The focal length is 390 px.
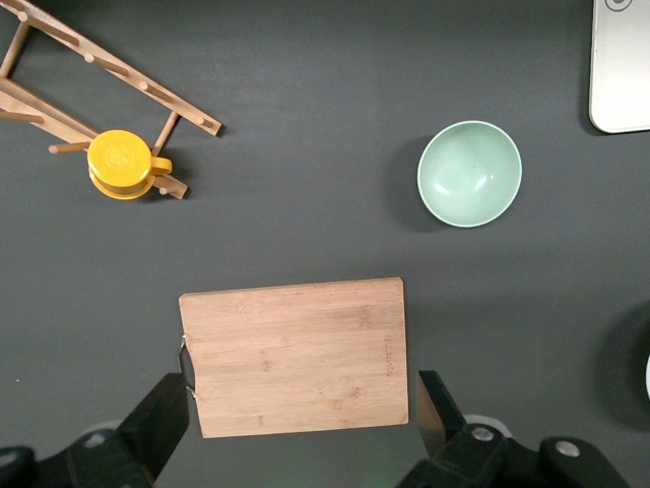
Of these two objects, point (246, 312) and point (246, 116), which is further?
point (246, 312)

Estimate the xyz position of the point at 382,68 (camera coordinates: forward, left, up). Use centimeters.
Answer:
(52.9, -7.3, 24.2)

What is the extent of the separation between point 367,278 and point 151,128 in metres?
0.371

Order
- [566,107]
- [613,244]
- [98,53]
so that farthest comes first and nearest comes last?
1. [613,244]
2. [566,107]
3. [98,53]

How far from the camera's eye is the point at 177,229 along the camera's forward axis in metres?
0.571

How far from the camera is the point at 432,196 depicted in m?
0.540

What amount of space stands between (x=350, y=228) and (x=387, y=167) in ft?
0.329

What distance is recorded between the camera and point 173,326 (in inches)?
23.64

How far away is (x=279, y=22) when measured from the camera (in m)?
0.517

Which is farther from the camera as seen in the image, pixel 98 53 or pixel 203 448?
pixel 203 448

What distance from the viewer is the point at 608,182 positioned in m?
0.560

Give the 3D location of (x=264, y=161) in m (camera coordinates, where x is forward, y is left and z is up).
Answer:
(0.552, 0.089, 0.122)

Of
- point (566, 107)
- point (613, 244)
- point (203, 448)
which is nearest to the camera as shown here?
point (566, 107)

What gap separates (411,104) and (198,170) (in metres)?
0.310

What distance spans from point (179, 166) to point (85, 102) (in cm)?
15.0

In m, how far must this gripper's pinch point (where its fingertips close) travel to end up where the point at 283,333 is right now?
0.432

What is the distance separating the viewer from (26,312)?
59.4 centimetres

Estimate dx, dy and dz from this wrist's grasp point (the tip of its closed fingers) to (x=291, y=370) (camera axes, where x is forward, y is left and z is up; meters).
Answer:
(0.436, 0.045, -0.124)

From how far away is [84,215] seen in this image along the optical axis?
566 millimetres

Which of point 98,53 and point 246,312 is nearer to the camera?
point 98,53

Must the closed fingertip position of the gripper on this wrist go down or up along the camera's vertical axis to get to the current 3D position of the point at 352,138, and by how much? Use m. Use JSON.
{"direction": "up", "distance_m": 0.214}

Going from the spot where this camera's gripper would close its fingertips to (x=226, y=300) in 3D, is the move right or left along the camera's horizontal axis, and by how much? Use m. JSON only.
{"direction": "left", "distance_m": 0.138}

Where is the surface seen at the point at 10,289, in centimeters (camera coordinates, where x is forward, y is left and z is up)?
(58.7, 47.8, -6.2)

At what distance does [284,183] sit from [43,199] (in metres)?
0.350

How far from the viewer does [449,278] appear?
0.587 m

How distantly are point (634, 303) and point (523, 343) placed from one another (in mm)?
176

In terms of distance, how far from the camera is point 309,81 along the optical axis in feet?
1.744
